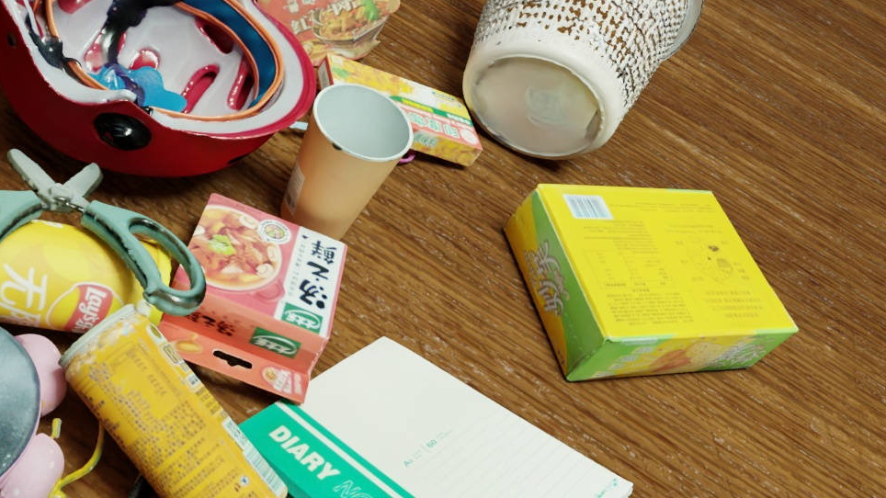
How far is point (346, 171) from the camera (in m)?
0.622
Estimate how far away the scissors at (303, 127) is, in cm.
77.5
